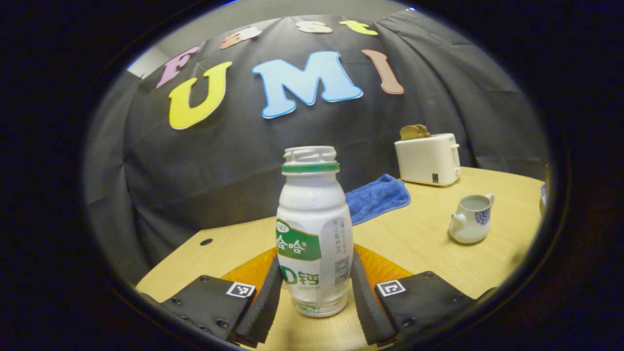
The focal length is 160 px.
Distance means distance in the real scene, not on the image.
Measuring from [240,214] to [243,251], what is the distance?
0.615 ft

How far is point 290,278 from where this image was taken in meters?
0.095

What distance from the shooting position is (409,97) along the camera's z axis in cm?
54.8

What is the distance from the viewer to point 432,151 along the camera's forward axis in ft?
1.207

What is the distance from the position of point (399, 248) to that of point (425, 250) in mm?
52

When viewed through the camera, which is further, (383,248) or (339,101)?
(339,101)

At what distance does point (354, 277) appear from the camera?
8.7cm

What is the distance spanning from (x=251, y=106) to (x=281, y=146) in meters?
0.203

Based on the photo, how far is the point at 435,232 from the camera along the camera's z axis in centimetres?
21.3

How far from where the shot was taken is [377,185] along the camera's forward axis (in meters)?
0.454

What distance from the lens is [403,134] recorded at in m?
0.486

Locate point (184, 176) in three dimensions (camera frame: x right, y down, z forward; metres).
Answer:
(-0.490, 0.005, 0.446)

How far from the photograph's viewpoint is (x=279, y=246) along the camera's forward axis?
0.098 meters

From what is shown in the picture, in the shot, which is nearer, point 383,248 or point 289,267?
point 289,267

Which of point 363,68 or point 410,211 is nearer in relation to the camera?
point 410,211

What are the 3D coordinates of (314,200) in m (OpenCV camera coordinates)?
(0.002, 0.017, 0.092)

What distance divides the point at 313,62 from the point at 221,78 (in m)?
0.381
